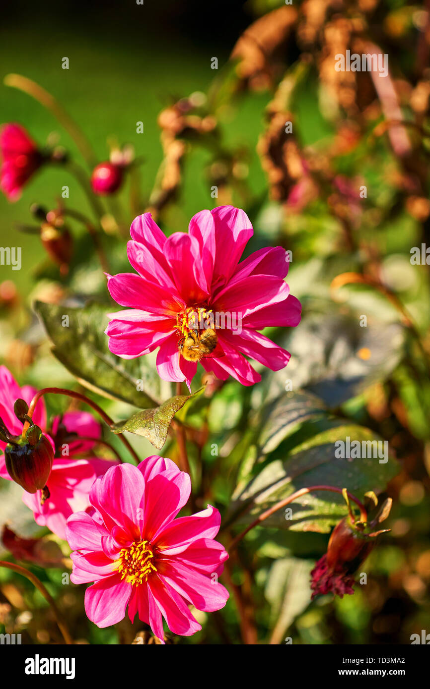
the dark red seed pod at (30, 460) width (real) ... 1.5 centimeters
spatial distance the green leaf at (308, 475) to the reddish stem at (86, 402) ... 9.1 centimeters
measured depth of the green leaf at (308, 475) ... 35.7 centimeters
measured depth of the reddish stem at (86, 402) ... 32.5 centimeters
